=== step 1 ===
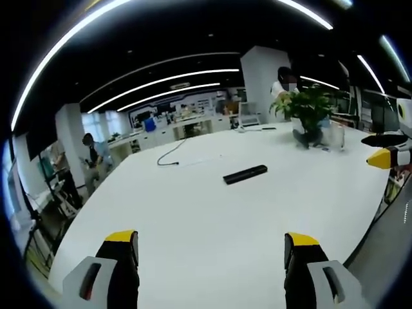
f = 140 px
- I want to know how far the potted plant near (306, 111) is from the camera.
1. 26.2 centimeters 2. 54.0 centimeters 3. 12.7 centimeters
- 2. 54.0 centimeters
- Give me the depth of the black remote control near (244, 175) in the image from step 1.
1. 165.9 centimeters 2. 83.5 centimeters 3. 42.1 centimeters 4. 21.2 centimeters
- 3. 42.1 centimeters
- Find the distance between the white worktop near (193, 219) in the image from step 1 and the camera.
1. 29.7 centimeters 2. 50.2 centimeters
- 1. 29.7 centimeters
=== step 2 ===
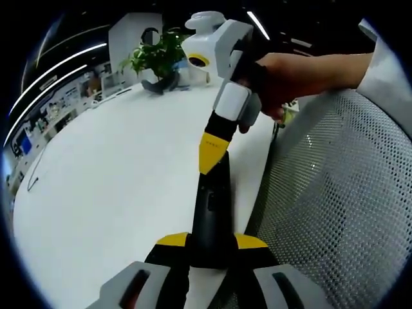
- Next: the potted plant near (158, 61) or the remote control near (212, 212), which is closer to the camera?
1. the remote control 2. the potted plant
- 1. the remote control
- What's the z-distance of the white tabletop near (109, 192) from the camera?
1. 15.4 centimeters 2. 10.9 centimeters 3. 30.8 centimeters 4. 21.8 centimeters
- 1. 15.4 centimeters
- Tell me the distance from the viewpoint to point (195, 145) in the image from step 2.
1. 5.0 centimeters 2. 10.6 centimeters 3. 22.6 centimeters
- 3. 22.6 centimeters
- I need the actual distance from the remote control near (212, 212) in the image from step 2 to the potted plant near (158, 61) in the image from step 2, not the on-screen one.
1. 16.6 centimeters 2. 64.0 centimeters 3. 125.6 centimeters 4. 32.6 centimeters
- 2. 64.0 centimeters
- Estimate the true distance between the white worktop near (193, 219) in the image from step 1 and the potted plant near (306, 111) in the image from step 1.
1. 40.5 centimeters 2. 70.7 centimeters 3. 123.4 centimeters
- 2. 70.7 centimeters
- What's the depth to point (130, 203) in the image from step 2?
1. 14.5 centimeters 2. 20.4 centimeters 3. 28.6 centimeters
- 1. 14.5 centimeters
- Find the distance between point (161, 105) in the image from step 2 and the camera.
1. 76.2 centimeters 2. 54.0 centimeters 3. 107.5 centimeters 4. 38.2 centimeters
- 4. 38.2 centimeters
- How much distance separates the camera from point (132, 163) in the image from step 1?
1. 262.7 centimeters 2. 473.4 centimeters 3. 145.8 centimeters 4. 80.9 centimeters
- 4. 80.9 centimeters
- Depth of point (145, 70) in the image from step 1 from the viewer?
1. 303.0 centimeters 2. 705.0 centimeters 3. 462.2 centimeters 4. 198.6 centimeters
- 1. 303.0 centimeters
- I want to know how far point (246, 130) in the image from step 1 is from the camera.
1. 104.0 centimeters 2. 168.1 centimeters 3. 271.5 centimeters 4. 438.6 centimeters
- 1. 104.0 centimeters
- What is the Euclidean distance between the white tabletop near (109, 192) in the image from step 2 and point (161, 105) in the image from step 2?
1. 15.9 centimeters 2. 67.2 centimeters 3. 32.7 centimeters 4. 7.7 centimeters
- 3. 32.7 centimeters
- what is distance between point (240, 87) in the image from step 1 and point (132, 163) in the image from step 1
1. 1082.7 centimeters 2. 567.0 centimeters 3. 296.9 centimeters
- 2. 567.0 centimeters
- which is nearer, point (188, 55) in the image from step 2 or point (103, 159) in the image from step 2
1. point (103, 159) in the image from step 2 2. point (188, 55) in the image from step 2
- 2. point (188, 55) in the image from step 2
